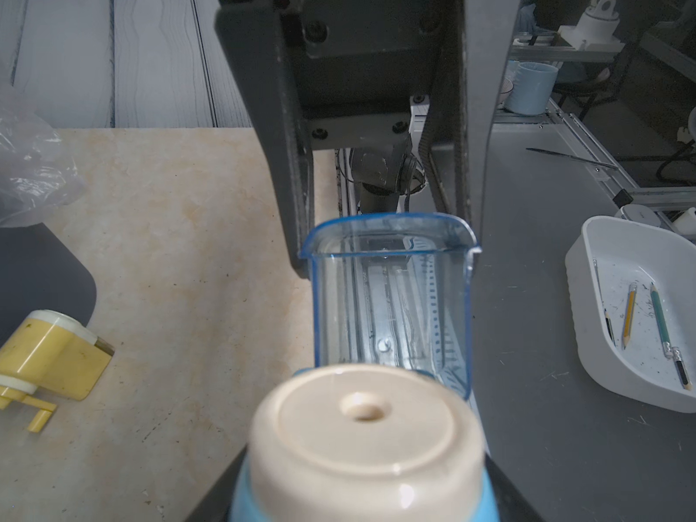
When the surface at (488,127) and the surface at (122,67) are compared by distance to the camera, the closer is the surface at (488,127).
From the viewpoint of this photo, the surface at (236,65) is 9.5 cm away.
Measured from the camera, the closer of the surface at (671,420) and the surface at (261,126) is the surface at (261,126).
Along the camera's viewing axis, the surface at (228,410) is 32.2 cm out.
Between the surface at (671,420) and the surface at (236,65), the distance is 52.8 cm.
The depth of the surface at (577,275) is 41.2 cm.
